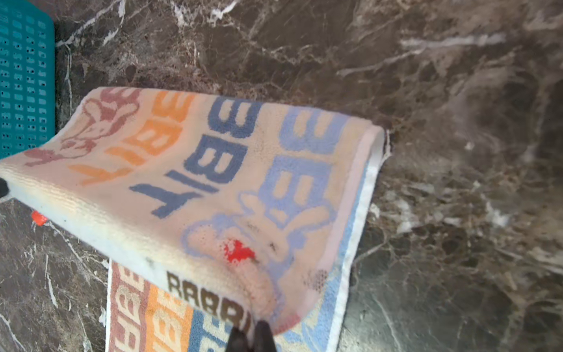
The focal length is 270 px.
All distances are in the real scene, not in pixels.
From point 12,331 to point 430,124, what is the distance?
0.70 meters

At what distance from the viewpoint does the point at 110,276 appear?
0.962 feet

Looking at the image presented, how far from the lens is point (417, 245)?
170 mm

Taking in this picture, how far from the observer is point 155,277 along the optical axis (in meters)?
0.11

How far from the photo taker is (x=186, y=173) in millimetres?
179

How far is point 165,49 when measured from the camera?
0.798ft

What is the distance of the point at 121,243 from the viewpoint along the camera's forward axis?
0.380ft

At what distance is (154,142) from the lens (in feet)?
0.66

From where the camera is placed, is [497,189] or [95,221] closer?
[95,221]

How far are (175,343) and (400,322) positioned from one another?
0.694 feet

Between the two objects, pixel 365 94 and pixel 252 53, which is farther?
pixel 252 53

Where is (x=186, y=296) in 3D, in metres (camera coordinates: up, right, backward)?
(-0.044, -0.038, -0.099)

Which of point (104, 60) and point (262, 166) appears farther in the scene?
point (104, 60)

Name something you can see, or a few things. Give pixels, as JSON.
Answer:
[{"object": "rabbit motif turned upward", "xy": [274, 246]}]

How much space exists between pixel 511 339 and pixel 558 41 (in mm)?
142

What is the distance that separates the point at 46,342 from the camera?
1.211 feet

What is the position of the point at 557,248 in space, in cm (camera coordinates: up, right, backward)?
(-3.4, 13.4, -14.7)

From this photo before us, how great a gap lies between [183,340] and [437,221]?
24.2 centimetres
